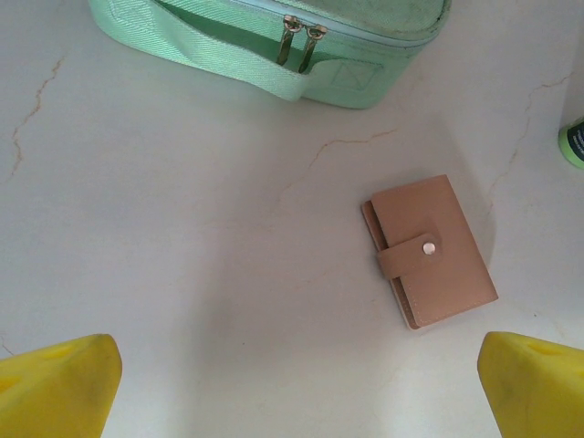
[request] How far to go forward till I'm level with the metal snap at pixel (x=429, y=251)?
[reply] 15.8 centimetres
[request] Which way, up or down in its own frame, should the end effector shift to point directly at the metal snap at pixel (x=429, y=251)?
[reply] down
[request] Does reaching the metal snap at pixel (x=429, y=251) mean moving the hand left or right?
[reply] right
